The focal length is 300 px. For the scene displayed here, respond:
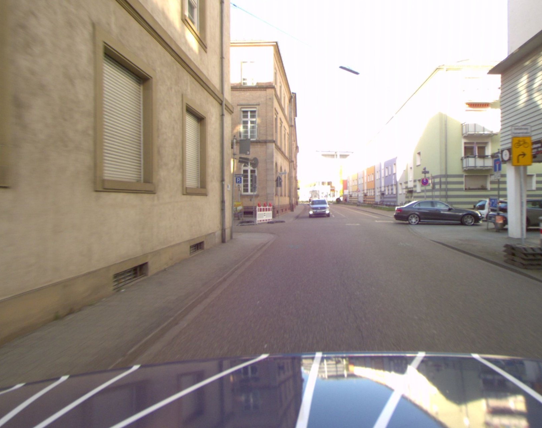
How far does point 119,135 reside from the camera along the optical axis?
5.71 metres

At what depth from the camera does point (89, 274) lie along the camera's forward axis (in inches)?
190

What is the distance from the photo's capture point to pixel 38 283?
13.3 feet

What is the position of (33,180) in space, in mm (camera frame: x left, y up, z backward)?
(2639, 392, -3940)

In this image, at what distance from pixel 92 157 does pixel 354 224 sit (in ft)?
47.9

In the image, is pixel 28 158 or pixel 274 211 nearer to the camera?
pixel 28 158

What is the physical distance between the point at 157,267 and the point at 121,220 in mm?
1476

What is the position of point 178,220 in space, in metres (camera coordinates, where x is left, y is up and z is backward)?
(2.06, -0.12, -7.57)

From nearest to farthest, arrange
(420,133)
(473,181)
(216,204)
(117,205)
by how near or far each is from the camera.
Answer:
(117,205) → (216,204) → (473,181) → (420,133)

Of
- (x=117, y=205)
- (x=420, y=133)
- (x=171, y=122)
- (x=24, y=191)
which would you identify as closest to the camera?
(x=24, y=191)

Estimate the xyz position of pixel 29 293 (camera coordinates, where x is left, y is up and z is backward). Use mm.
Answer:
(2631, -878, -3936)

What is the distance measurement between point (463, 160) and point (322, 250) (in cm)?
2004

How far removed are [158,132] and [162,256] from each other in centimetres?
254

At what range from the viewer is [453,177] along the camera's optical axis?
22895 mm

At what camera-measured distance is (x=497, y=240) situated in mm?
10332

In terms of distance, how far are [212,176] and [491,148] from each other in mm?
23911

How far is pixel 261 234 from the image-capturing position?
14.4 metres

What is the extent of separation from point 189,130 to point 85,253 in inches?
187

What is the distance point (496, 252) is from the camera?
7.89 meters

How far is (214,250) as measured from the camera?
991 centimetres

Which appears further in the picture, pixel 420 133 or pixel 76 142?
pixel 420 133

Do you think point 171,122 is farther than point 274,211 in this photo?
No

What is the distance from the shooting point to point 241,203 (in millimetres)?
21439
